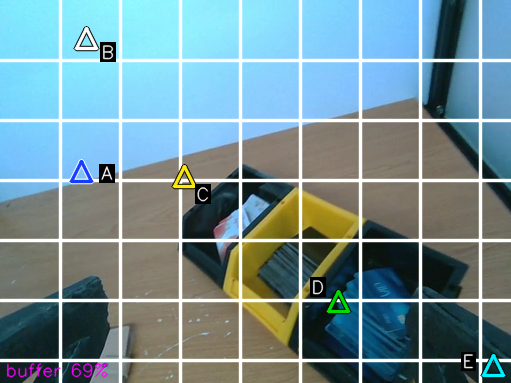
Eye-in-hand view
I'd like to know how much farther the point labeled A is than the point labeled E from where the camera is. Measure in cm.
around 74.9 cm

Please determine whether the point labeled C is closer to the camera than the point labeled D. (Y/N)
N

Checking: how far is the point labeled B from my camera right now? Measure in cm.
around 58.5 cm

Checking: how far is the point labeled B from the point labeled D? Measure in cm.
around 63.4 cm

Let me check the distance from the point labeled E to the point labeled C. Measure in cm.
around 68.6 cm

